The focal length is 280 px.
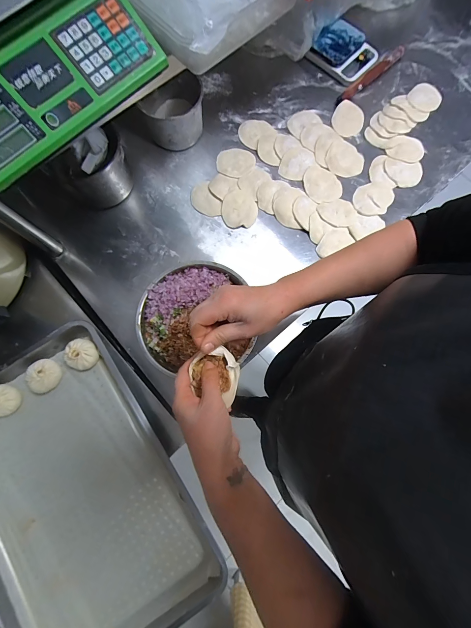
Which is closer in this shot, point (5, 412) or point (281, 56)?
point (5, 412)

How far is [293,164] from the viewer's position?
72.9 centimetres

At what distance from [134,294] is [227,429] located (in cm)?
44.8

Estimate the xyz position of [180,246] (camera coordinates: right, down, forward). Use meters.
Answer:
(-0.136, -0.165, 0.683)

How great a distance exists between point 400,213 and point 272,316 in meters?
0.581

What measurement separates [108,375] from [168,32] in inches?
24.45

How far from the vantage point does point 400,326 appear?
0.789ft

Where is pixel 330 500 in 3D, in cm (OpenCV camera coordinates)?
(7.8, 15.4, 22.8)

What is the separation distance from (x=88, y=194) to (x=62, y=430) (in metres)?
0.532

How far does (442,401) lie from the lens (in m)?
0.188

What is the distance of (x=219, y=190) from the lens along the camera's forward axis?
694 millimetres

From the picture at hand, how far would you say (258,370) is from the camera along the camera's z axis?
1.358 m

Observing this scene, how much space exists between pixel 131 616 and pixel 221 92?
1.230m

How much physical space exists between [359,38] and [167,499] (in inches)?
49.73

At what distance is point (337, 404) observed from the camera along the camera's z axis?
26.9 cm

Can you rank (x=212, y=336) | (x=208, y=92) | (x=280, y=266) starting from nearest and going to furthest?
1. (x=212, y=336)
2. (x=280, y=266)
3. (x=208, y=92)

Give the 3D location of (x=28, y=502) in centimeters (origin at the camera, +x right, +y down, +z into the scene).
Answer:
(-41.9, 38.3, 56.2)

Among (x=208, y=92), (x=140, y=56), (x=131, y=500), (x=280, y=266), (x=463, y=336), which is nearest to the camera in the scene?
(x=463, y=336)

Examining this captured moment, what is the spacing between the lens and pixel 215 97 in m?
0.766

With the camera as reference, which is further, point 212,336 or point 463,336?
point 212,336

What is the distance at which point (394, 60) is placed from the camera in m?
0.780

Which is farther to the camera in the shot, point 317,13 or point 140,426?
point 317,13

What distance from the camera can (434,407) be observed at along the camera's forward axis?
7.48 inches
